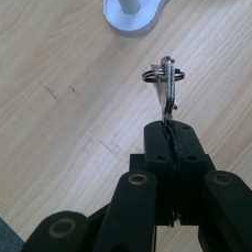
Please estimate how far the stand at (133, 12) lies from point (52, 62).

0.107 meters

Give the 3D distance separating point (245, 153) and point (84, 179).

0.172 meters

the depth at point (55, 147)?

0.275 meters

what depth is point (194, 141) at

0.088 meters

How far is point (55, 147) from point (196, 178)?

0.223 meters

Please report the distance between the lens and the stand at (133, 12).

0.247 meters

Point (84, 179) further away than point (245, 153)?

Yes

